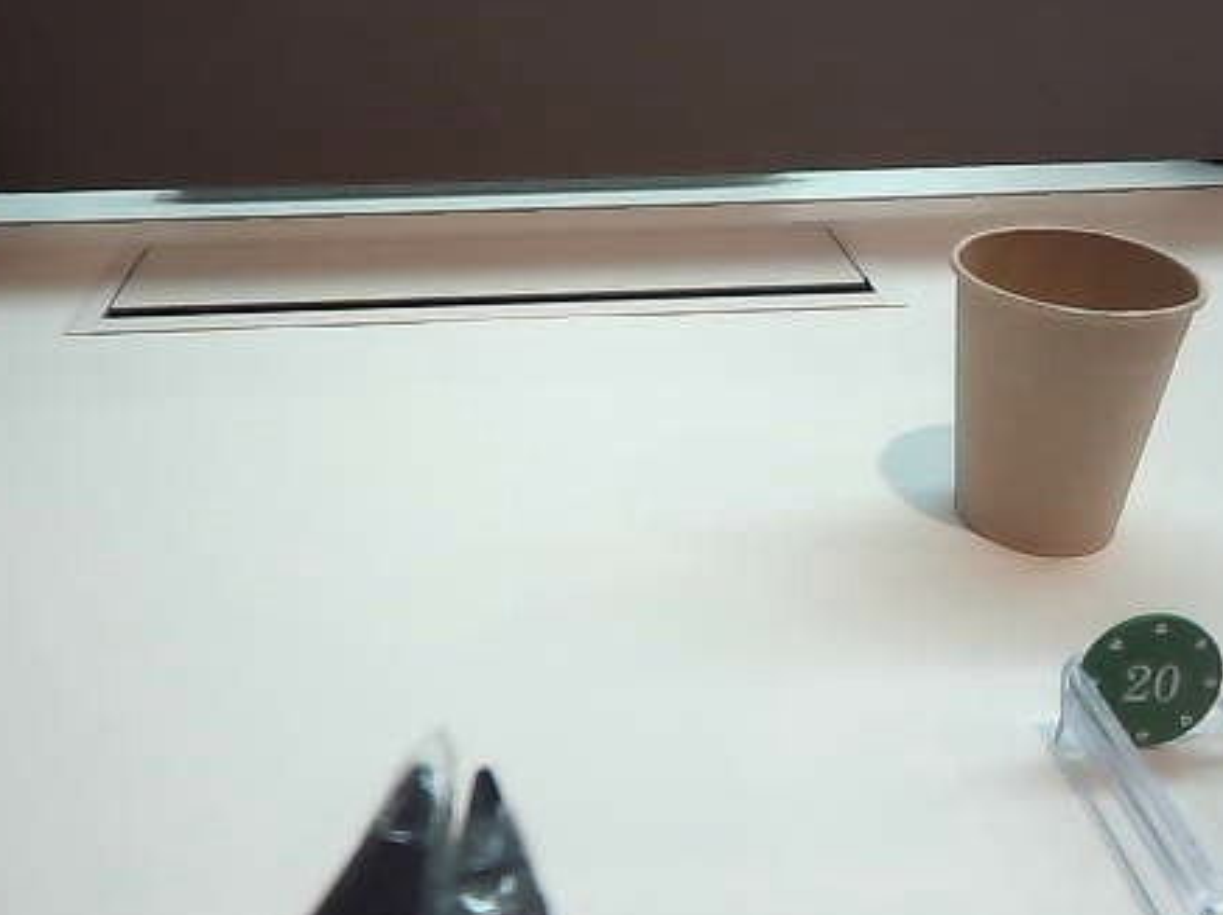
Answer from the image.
<question>Which of the green chip at x=1151, y=664 or the tan paper cup sits with a smaller gap to the image's upper border?</question>
<answer>The tan paper cup.</answer>
<question>Would someone be mistaken to describe the tan paper cup as bigger than the green chip at x=1151, y=664?</question>
<answer>No.</answer>
<question>When resizing the outline of the tan paper cup to match the green chip at x=1151, y=664, would a scale factor above 1 be an error?</question>
<answer>Yes.</answer>
